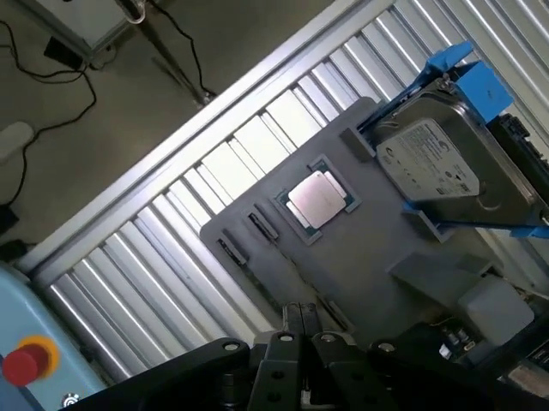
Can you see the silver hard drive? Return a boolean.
True
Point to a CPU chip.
(319, 198)
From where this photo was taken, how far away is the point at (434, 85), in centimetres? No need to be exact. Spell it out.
Eighteen centimetres.
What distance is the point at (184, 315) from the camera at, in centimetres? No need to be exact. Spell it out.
Thirty-three centimetres.
